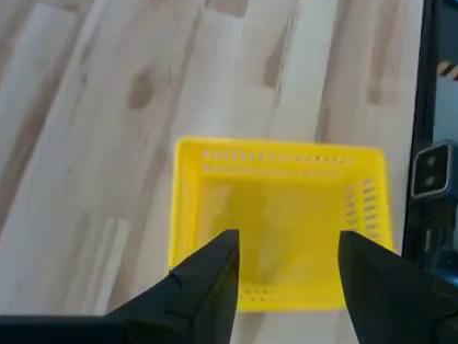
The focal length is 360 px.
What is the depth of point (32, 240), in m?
0.264
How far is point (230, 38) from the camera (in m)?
0.334
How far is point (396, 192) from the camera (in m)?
0.326
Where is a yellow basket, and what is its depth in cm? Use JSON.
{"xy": [290, 193], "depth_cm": 30.4}
